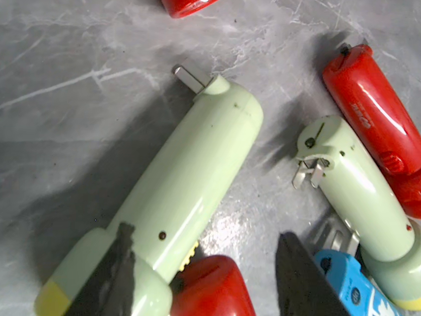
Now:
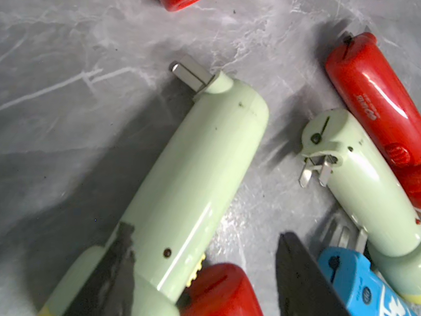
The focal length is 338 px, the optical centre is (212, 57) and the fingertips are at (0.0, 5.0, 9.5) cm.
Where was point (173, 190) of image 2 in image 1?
[170, 180]
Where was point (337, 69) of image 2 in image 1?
[333, 78]
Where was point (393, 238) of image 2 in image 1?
[384, 243]
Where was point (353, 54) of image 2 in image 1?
[349, 64]
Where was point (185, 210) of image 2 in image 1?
[180, 200]
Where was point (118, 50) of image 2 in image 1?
[125, 52]
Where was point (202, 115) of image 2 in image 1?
[199, 114]
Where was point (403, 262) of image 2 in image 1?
[393, 267]
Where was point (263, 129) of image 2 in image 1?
[257, 130]
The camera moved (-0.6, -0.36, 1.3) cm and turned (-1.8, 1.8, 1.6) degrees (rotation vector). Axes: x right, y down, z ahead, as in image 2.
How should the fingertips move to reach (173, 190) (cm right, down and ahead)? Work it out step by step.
In image 1: (170, 180)
Lens distortion: small
Without the rotation = (170, 180) rotated by (1.8, -1.8, -1.6) degrees = (163, 170)
Parallax in y = 170 - 190 = -20 px
Pixels from centre = 170 - 57 = 113 px
Depth = (focal length · move down - pixels from centre · move ahead) / parallax = (338 · (-0.36) - 113 · 1.3) / (-20) = (-121.68 - 146.9) / (-20) = -268.58 / (-20) = 13.4 cm
Right of the camera ≈ -1.5 cm
Down from the camera ≈ 4.9 cm
Offset = (right, down, depth) - fingertips = (-1.5, 4.9, 13.4) - (0.0, 5.0, 9.5) = (-1.5, -0.1, 3.9) cm
Between the fingers? no
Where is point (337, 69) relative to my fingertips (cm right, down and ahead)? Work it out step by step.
In image 1: (333, 78)
Lens distortion: small
Without the rotation = (333, 78) rotated by (1.8, -1.8, -1.6) degrees = (321, 64)
Parallax in x = 321 - 337 = -16 px
Pixels from centre = 321 - 212 = 109 px
Depth = (focal length · move right - pixels from centre · move ahead) / parallax = (338 · (-0.6) - 109 · 1.3) / (-16) = (-202.8 - 141.7) / (-16) = -344.5 / (-16) = 21.5 cm
Right of the camera = (x - centre x) · depth / focal length = (337 - 212) · 21.5 / 338 = 8.0 cm
Down from the camera = (y - centre y) · depth / focal length = (69 - 57) · 21.5 / 338 = 0.8 cm
Offset = (right, down, depth) - fingertips = (8.0, 0.8, 21.5) - (0.0, 5.0, 9.5) = (8.0, -4.2, 12.0) cm
Between the fingers? no
